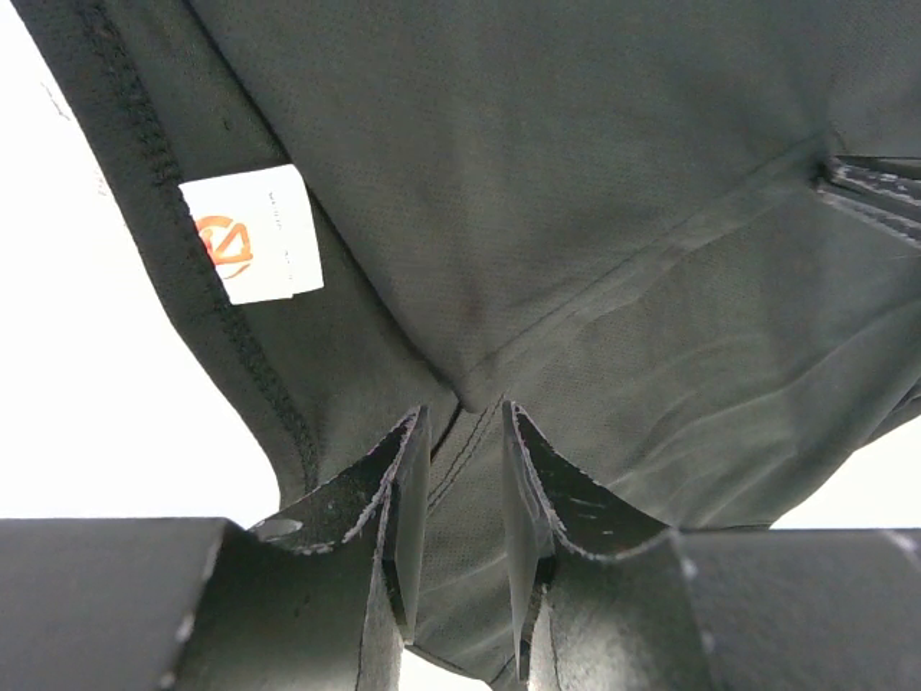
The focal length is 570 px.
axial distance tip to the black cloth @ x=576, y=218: 5.7 centimeters.
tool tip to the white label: 6.9 centimeters.
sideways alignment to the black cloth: Right 3.4 centimeters.
